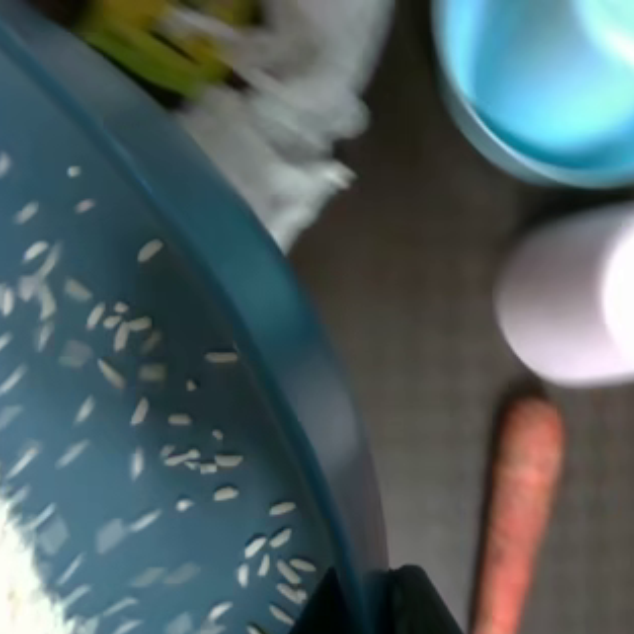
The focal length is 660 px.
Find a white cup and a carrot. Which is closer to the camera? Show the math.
White cup: pixel (626, 284), depth ~ 22.2 cm
Carrot: pixel (531, 446), depth ~ 28.1 cm
Comparison: 22.2 < 28.1
Closer: white cup
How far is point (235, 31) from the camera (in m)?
0.28
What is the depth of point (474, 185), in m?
0.30
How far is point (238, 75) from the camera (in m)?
0.28
